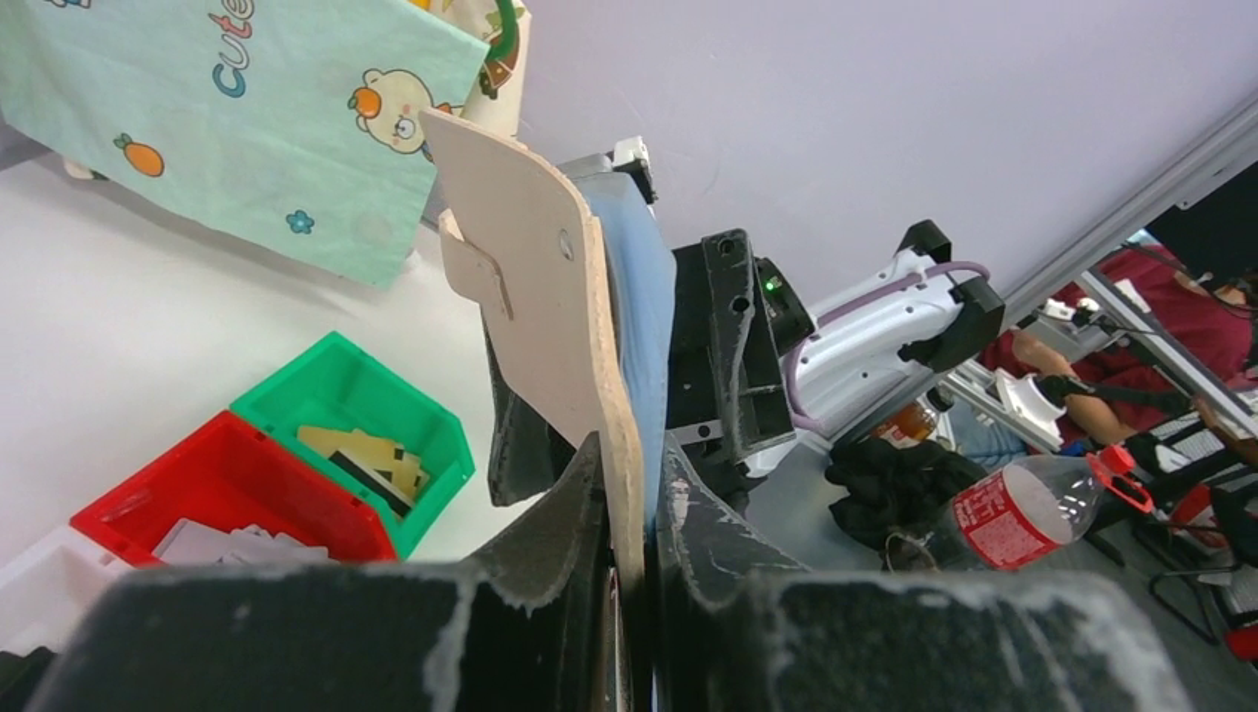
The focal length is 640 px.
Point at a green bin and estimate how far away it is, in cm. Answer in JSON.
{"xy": [334, 389], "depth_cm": 60.4}
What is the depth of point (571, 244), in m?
0.124
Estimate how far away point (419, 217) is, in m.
0.610
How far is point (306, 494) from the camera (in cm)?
49.7
